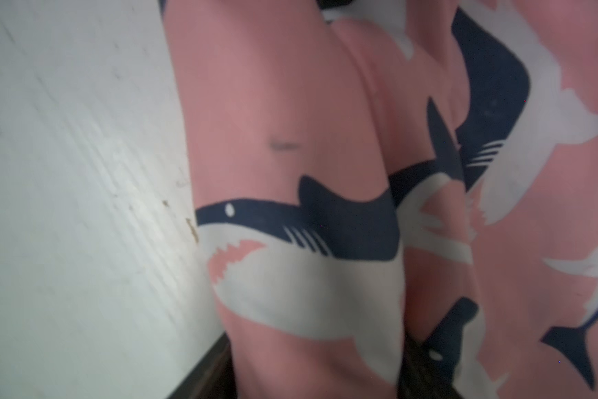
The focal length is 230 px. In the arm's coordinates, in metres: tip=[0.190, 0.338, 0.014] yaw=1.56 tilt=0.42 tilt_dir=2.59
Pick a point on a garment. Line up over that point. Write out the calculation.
Garment: at (412, 142)
Going straight down, the gripper lands at: (306, 330)
Offset right in the picture ≈ 0.031 m
Offset up in the picture ≈ 0.072 m
Picture right, in the arm's axes = (cos(yaw), sin(yaw)) = (cos(1.56), sin(1.56)) = (0.011, 1.000)
Picture up, in the arm's axes = (-sin(yaw), cos(yaw)) = (-1.000, 0.011)
Move = offset right · picture right + offset up · picture up = 0.031 · (0.011, 1.000) + 0.072 · (-1.000, 0.011) = (-0.072, 0.032) m
Target = tip + move = (0.190, 0.338) + (-0.072, 0.032) = (0.118, 0.370) m
Length of the move = √((-0.072)² + 0.032²) = 0.079 m
Already lined up (within 0.02 m)? 0.079 ≥ 0.02, so no
